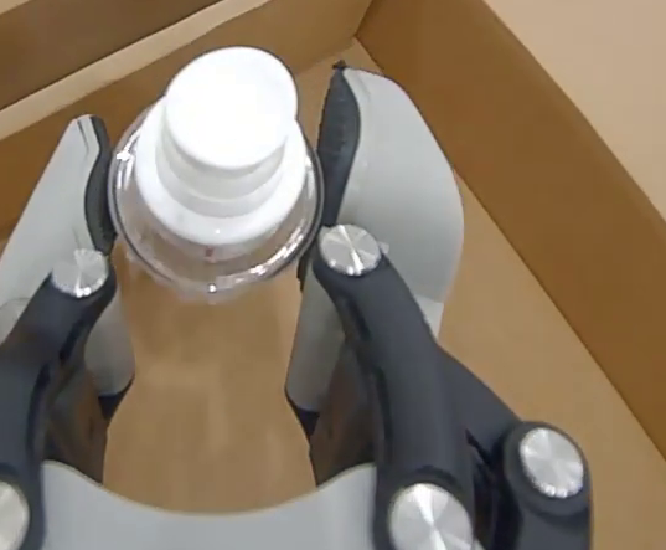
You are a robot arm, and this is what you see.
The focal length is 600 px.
Q1. Distance of the white cap at (x=218, y=186) from the lens, in millimeters?
A1. About 90mm

Q2. Is the point at (x=180, y=225) less than 41mm out from the lens?
A2. No

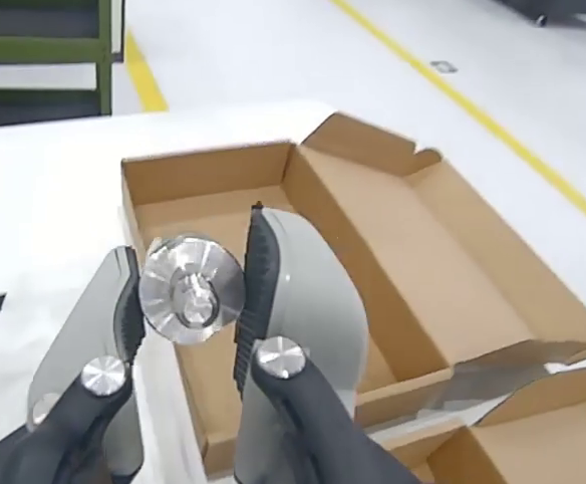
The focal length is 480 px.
Q3. Distance of the point at (x=436, y=318) from the lens, in millimeters?
A3. About 451mm

Q4. Is the point at (x=311, y=103) less than 1600mm out from the lens?
A4. Yes

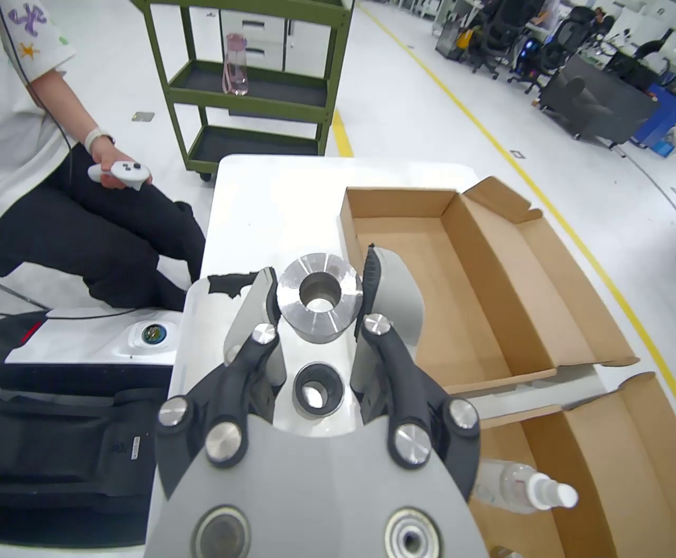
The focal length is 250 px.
Q5. Distance of the point at (x=127, y=42) from the lens, in millimeters?
A5. About 2096mm

Q6. Is the point at (x=344, y=40) less than 400mm out from the lens?
A6. No

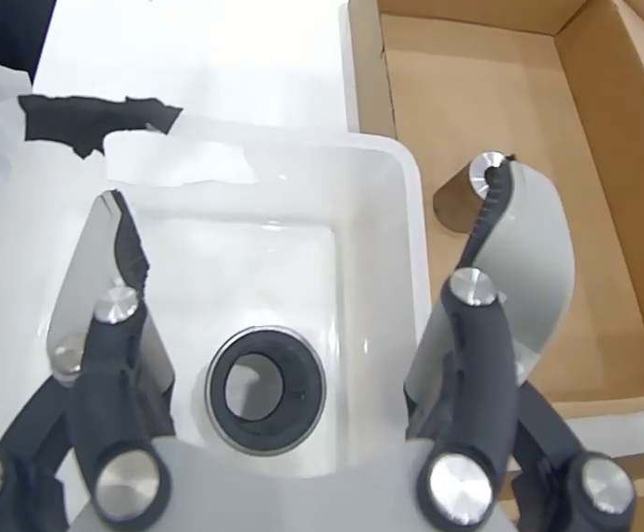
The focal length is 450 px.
Q7. Distance of the point at (x=591, y=306) from the lens, in millimeters?
A7. About 317mm

Q8. Is the small metal cylinder at (x=461, y=196) less than 600mm out from the lens?
A8. Yes

